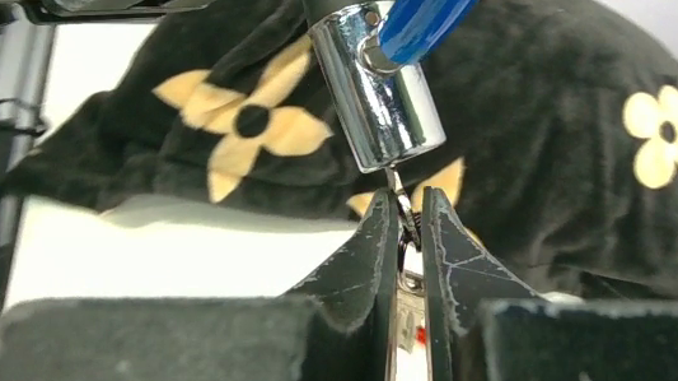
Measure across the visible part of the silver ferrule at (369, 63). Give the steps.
Physical size ≈ 3.9 cm
Endpoints: (348, 6), (404, 158)
Apparent size = sqrt((404 - 348)^2 + (158 - 6)^2) = 162 px
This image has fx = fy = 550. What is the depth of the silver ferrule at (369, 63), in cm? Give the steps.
Depth = focal length * physical size / apparent size = 550 * 3.9 / 162 = 13.2 cm
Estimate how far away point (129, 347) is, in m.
0.03
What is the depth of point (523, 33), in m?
0.52
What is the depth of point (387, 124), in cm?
13.2
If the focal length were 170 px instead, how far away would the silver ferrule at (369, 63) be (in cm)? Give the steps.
Depth = focal length * physical size / apparent size = 170 * 3.9 / 162 = 4.1 cm
